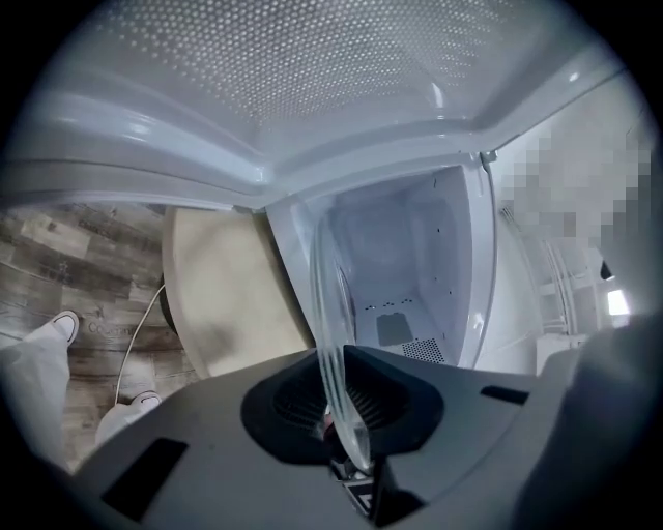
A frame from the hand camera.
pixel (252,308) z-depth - 138 millimetres.
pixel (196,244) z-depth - 96 millimetres.
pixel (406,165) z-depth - 115 millimetres.
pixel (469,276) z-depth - 145 millimetres.
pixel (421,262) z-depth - 362 millimetres.
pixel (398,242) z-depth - 391 millimetres.
